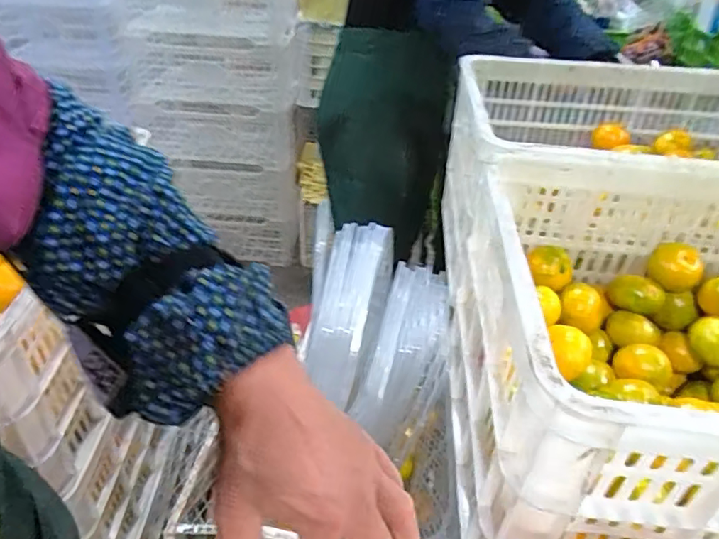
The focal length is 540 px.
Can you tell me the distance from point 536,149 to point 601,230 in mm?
161

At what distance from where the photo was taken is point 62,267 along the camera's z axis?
31.1cm

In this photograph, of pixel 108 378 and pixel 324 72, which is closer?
pixel 108 378

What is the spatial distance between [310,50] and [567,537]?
161.1 centimetres

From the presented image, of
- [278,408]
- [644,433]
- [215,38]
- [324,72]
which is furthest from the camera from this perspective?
[215,38]

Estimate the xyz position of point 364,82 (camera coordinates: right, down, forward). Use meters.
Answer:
(0.011, -0.431, 1.253)

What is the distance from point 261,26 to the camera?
6.124 ft

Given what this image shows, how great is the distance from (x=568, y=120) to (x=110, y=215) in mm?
1003

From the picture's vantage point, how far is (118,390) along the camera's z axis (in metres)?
0.32

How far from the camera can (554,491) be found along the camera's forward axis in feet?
1.40

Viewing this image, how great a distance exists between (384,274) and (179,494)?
25.45 inches

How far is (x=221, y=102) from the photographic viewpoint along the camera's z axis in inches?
78.36

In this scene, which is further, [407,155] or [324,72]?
[324,72]

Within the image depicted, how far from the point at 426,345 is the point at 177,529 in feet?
2.21

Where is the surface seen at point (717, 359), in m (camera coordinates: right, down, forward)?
(0.440, 0.111, 0.669)

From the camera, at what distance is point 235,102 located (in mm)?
1971

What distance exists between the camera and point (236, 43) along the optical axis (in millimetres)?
1914

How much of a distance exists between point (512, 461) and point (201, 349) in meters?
0.29

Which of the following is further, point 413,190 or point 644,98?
point 413,190

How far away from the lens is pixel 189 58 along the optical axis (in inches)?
77.14

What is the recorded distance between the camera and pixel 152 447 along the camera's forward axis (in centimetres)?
110.0

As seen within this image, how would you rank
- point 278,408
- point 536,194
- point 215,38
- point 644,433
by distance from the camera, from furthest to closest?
1. point 215,38
2. point 536,194
3. point 644,433
4. point 278,408

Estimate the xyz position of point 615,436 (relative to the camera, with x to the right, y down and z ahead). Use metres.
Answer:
(0.175, 0.114, 0.372)
